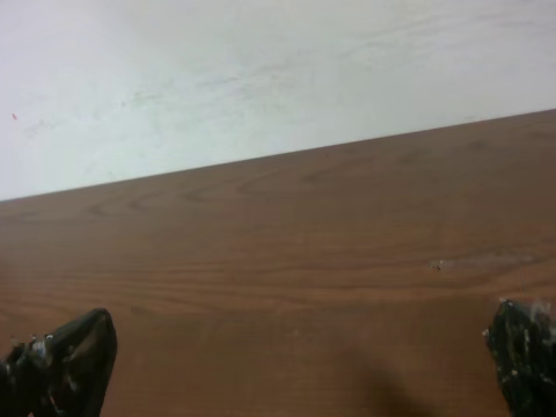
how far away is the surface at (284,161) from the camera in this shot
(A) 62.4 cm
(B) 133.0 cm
(A)
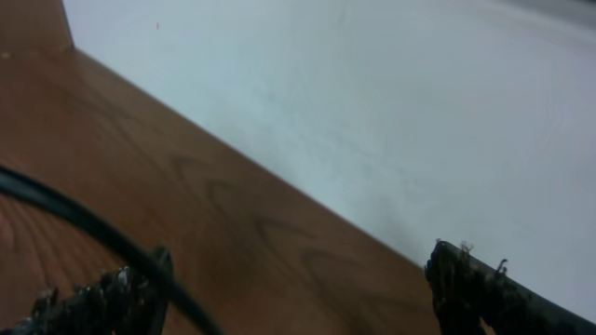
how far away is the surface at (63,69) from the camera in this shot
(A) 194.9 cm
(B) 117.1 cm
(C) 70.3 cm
(C)
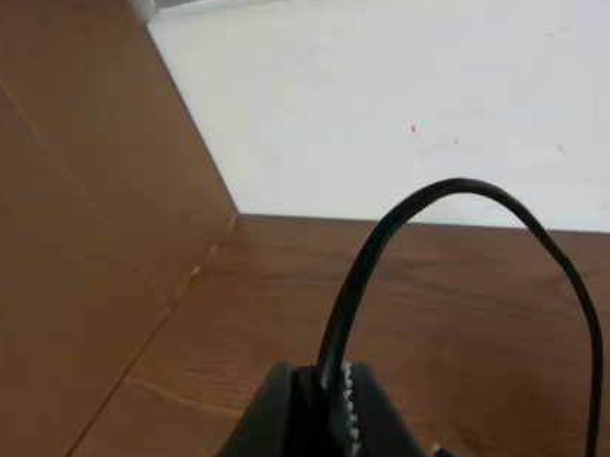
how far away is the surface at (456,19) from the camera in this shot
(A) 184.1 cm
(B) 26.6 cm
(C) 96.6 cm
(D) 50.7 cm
(D)
